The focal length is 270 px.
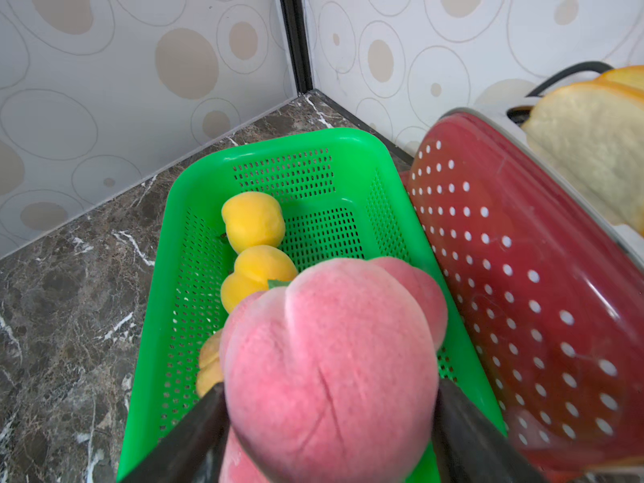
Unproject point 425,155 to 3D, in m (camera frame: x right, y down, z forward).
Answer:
(0.095, -0.073, 0.242)

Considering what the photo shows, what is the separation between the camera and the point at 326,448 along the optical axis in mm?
64

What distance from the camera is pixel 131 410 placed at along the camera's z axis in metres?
0.21

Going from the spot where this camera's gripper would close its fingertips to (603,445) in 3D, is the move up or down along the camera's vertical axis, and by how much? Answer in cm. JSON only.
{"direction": "down", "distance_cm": 4.7}

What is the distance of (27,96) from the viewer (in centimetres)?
39.5

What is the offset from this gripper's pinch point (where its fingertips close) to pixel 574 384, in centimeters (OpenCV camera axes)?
(13.0, 2.1, 4.3)

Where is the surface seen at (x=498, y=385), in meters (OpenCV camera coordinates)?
(0.130, 0.099, 0.194)

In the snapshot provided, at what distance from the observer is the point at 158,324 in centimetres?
24.5

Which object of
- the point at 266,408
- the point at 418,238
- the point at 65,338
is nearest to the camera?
the point at 266,408

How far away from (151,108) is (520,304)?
595 millimetres

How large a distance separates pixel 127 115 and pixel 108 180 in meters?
0.12

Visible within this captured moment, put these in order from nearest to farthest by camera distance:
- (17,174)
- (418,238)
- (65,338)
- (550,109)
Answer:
(550,109) → (418,238) → (65,338) → (17,174)

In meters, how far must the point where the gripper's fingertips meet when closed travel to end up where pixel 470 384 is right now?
0.15

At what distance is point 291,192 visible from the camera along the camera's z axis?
0.40 metres

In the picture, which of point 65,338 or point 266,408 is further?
point 65,338

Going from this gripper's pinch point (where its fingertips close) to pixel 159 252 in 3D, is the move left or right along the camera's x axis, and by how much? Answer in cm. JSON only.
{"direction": "left", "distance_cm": 16.9}

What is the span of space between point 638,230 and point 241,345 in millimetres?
210

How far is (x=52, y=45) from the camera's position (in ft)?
1.24

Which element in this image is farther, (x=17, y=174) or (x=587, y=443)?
(x=17, y=174)

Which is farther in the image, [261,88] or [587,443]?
[261,88]

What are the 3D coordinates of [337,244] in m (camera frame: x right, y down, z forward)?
(0.022, 0.004, 0.373)

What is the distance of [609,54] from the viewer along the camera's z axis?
0.23m

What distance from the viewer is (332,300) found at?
3.13 inches

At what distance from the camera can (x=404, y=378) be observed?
0.07 m

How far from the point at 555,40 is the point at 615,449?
1.027 ft

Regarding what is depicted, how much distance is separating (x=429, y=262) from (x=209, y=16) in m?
0.52

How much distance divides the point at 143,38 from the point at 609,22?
1.881 feet
